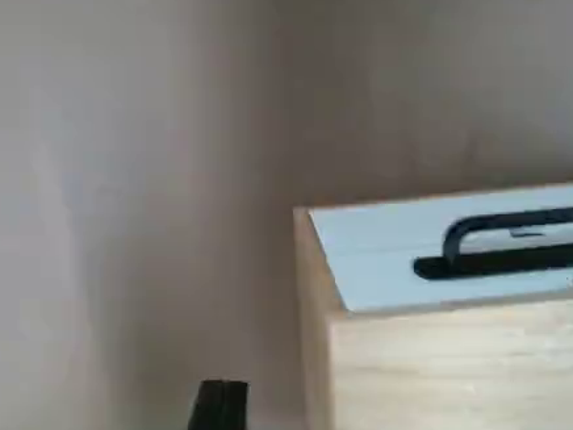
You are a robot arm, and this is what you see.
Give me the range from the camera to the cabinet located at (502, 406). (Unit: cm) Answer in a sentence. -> Relative to the camera, the cabinet located at (502, 406) sits at a depth of 32.3 centimeters.
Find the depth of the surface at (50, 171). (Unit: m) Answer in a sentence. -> The surface at (50, 171) sits 0.455 meters from the camera.
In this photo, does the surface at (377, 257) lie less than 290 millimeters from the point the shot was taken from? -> no
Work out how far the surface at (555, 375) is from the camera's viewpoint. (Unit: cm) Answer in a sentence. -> Along the camera's viewing axis, the surface at (555, 375) is 31.8 centimeters out.
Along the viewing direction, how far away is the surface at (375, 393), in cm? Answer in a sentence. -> The distance from the camera to the surface at (375, 393) is 31.3 centimeters.
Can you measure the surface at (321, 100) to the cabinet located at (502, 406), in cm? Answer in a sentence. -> The real-world distance between the surface at (321, 100) and the cabinet located at (502, 406) is approximately 27.8 centimeters.
